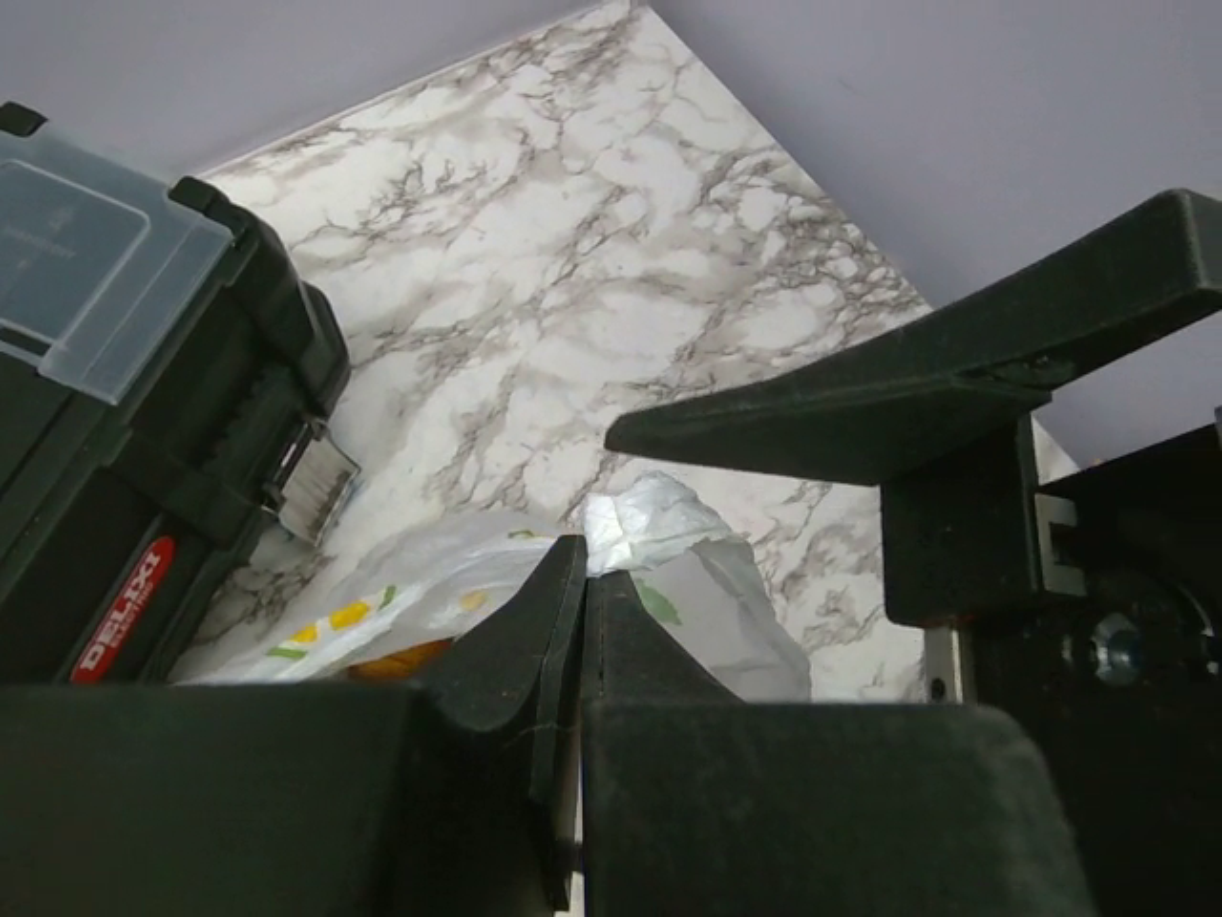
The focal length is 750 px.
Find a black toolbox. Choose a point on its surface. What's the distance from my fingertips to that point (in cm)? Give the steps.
Where the fingertips would meet: pixel (584, 562), depth ≈ 14.9 cm
Black toolbox: pixel (176, 371), depth ≈ 34.7 cm
Forward = object depth − fingertip depth = 34.7 − 14.9 = 19.8 cm
Right of the fingertips ≈ -20.0 cm
Down from the fingertips ≈ -6.4 cm
Straight-line distance = √(forward² + right² + down²) = √(19.8² + (-20.0)² + (-6.4)²) = 28.9 cm
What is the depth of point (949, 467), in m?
0.177
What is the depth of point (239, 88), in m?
0.575
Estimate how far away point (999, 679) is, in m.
0.165
